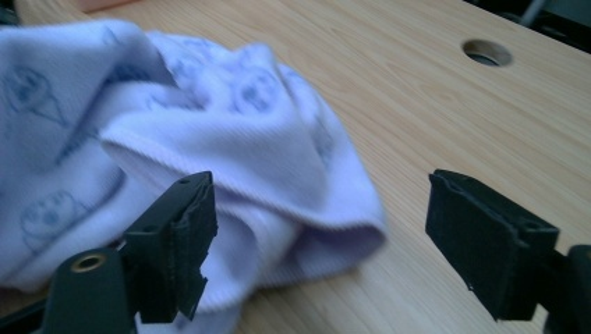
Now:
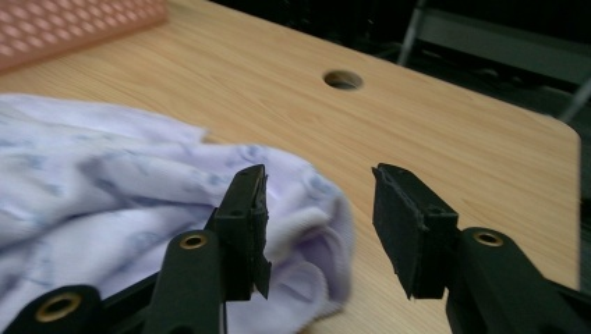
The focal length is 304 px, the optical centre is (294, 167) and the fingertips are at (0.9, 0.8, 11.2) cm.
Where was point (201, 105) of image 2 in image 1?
[321, 61]
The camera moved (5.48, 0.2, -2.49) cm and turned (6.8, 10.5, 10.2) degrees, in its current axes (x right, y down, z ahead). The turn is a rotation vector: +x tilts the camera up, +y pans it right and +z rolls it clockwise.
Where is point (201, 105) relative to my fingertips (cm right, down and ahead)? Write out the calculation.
In image 1: (321, 61)
Lens distortion: small
Without the rotation = (321, 61) rotated by (-6.8, -10.5, -10.2) degrees = (250, 101)
Disparity in x = 250 - 201 = 49 px
Pixels from centre = 250 - 294 = -44 px
Depth = (focal length × move right - pixels from centre × move ahead) / disparity = (304 × 5.48 - (-44) × (-2.49)) / 49 = (1665.92 - 109.56) / 49 = 1556.36 / 49 = 31.8 cm
Right of the camera = (x - centre x) × depth / focal length = (201 - 294) × 31.8 / 304 = -9.7 cm
Down from the camera = (y - centre y) × depth / focal length = (105 - 167) × 31.8 / 304 = -6.5 cm
From the fingertips = (right, down, depth) - fingertips = (-9.7, -6.5, 31.8) - (0.9, 0.8, 11.2) = (-10.6, -7.3, 20.6) cm
Would the fingertips close on that exact spot? no
